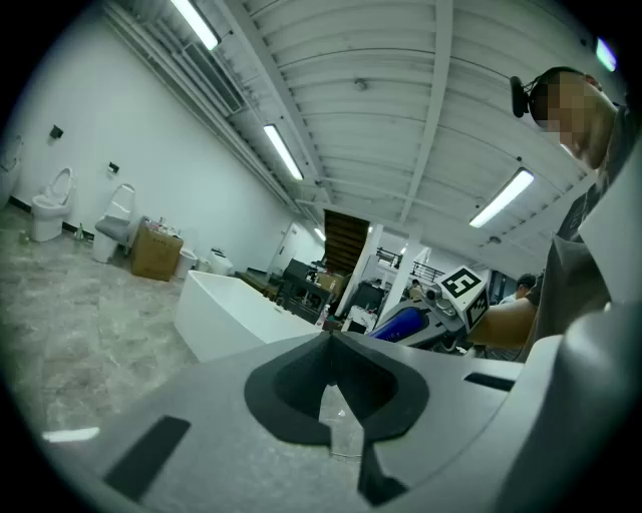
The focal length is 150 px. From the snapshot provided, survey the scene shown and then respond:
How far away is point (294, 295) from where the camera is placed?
126.91 inches

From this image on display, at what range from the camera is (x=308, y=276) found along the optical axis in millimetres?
3368

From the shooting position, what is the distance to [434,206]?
1.92 metres

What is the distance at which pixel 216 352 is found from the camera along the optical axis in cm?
87.1

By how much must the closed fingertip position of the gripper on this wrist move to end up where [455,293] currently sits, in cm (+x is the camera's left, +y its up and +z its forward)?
(-19.8, -0.4, 8.0)

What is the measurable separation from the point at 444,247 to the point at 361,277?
6.806 feet

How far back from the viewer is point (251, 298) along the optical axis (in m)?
1.60

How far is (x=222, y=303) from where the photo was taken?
1.49m

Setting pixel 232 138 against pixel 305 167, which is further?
pixel 305 167

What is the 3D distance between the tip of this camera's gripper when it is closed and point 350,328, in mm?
2516

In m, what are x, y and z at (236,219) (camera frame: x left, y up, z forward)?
(2.038, 0.844, 3.186)

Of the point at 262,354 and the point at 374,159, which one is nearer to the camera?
the point at 262,354

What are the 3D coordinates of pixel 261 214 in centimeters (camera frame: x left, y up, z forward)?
(166.8, 110.0, 378.8)

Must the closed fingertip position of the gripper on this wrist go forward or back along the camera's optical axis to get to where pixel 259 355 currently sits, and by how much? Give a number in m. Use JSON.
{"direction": "back", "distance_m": 0.035}

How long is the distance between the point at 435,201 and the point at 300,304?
3037 millimetres

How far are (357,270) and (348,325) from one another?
4.353 feet

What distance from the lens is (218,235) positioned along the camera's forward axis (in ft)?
9.58

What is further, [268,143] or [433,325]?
[268,143]

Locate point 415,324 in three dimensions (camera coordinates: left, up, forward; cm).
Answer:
(-14.8, -11.0, 21.1)

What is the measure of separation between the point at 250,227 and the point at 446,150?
4109mm

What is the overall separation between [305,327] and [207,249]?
2820 millimetres

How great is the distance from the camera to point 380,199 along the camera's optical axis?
2825 millimetres

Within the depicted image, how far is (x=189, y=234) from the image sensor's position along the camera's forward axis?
2.14m

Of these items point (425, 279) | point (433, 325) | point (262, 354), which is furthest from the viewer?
point (425, 279)

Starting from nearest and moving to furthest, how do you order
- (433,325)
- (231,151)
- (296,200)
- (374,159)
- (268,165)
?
(433,325)
(374,159)
(231,151)
(268,165)
(296,200)

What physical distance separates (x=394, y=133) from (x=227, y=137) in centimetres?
261.3

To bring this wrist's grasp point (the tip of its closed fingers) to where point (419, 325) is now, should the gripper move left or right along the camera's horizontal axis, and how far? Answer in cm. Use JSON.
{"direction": "right", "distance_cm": 14.6}
